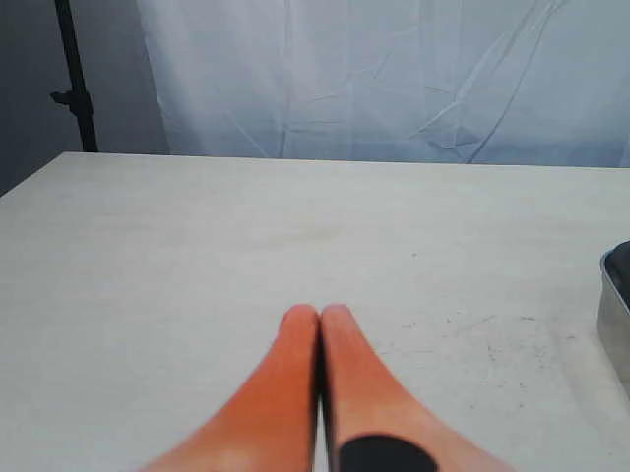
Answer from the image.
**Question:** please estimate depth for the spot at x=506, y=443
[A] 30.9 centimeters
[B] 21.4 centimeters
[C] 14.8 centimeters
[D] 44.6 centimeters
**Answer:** [A] 30.9 centimeters

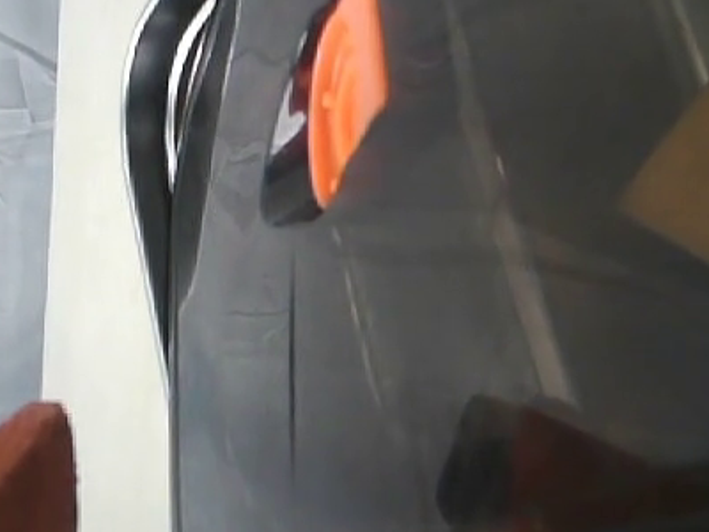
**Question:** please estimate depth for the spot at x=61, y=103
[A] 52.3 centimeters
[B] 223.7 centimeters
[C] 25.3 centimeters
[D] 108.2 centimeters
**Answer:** [A] 52.3 centimeters

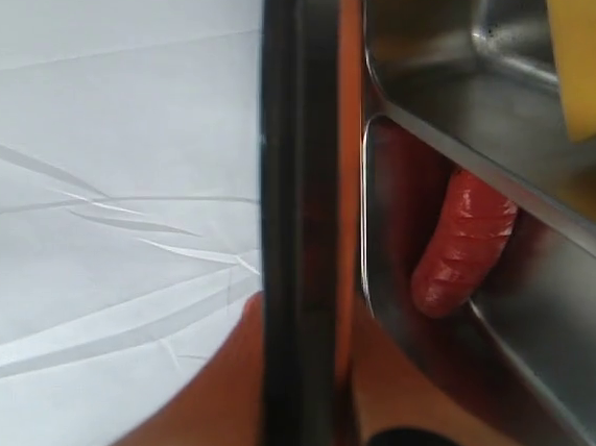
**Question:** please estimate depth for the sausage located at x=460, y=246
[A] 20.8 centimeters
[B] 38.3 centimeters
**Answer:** [A] 20.8 centimeters

